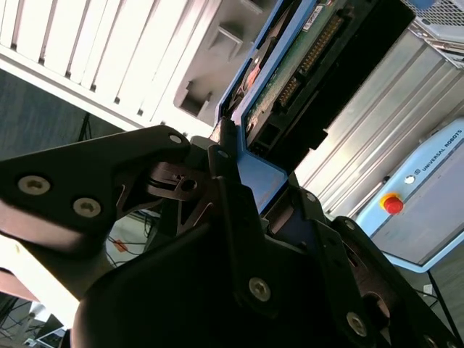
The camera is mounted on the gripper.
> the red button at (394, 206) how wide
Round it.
around 1 inch
